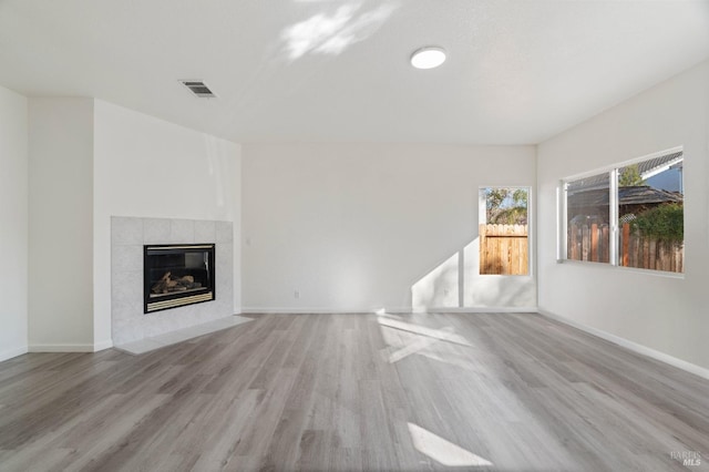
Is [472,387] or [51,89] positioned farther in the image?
[51,89]

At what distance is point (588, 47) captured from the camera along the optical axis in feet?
7.61

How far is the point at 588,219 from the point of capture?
4062 mm

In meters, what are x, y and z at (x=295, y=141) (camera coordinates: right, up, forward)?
(-0.95, 1.52, 4.73)

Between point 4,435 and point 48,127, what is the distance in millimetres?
3028

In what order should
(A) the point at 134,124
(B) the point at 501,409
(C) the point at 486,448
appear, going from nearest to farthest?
(C) the point at 486,448, (B) the point at 501,409, (A) the point at 134,124

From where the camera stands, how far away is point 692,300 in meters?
2.67

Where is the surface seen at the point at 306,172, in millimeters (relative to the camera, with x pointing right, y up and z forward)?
(-798, 1055, 4875)

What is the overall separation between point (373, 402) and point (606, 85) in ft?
12.2

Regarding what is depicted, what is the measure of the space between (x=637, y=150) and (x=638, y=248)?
109 centimetres

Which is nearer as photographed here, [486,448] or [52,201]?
[486,448]

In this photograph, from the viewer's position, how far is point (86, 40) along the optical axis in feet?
7.44

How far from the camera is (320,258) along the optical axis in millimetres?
4844

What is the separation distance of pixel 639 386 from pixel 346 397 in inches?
95.4

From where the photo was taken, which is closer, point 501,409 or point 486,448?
point 486,448

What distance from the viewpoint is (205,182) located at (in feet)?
14.4

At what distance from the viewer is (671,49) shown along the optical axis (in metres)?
2.38

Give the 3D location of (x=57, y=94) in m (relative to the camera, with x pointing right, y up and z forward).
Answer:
(-3.19, 1.52, 3.16)

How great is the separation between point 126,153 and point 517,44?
4.21 m

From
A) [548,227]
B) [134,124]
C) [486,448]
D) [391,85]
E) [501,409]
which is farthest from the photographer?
[548,227]

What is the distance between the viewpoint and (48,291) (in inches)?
126

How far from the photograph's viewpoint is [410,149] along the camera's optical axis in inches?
192

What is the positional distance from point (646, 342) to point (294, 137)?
501 cm
